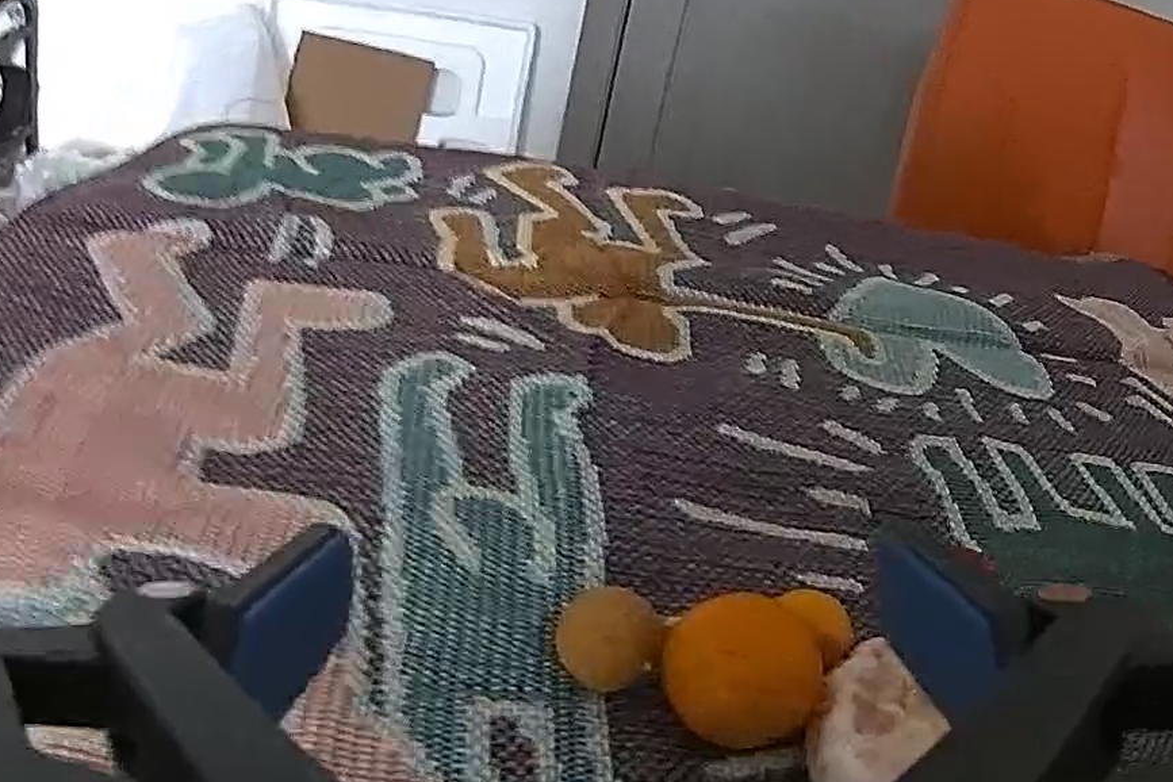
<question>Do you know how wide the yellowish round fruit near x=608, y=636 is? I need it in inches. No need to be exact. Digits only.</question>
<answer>1</answer>
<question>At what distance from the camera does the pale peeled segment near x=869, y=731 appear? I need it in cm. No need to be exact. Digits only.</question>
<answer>22</answer>
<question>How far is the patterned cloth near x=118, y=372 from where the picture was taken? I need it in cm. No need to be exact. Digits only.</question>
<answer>30</answer>
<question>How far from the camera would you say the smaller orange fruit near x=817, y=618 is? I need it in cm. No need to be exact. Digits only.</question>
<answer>25</answer>
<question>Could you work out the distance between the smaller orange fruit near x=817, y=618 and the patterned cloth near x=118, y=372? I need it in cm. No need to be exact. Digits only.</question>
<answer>23</answer>
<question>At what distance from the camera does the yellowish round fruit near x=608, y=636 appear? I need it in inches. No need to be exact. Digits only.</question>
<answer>9</answer>
